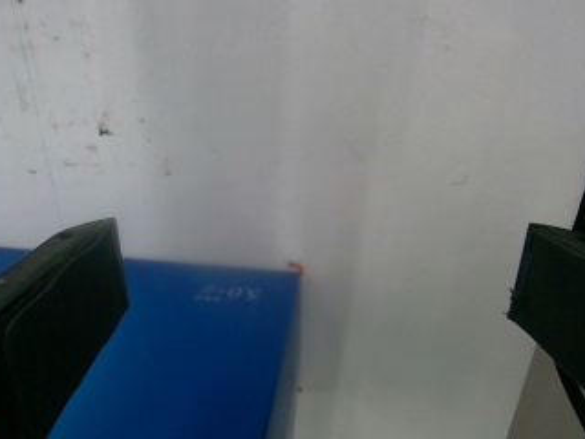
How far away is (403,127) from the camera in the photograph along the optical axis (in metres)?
0.203

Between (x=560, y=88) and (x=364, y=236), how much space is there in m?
0.117

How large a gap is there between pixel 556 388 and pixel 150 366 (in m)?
0.244

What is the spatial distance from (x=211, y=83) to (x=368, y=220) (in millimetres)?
112

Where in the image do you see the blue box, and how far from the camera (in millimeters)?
(192, 350), 176 millimeters

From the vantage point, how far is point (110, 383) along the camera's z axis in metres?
0.156

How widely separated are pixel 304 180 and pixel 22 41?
6.68 inches

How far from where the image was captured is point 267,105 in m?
0.206

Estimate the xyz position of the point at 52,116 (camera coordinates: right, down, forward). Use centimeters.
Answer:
(-13.8, -5.9, 22.1)

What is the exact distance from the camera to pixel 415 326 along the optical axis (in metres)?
0.245

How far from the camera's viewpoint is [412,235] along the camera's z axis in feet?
0.734

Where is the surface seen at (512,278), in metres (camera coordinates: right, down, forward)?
(0.124, 0.034, 0.227)

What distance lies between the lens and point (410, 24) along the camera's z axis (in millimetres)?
186

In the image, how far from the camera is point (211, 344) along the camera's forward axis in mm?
180

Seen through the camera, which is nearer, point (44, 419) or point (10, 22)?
point (44, 419)

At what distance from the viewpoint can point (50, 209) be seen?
244mm

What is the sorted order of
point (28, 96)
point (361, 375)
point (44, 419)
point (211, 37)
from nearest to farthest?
point (44, 419) < point (211, 37) < point (28, 96) < point (361, 375)

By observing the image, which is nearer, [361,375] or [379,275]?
[379,275]
